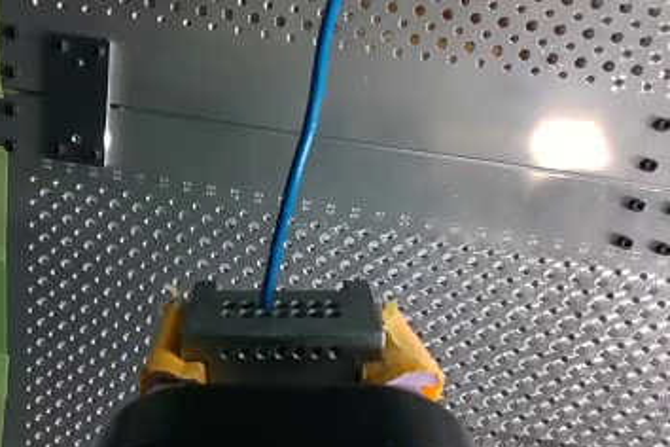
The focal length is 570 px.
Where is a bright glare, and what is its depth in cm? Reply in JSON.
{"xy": [570, 144], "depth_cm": 42.9}
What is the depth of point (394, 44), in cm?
42.4
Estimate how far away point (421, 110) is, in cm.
43.4
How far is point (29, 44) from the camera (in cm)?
45.3
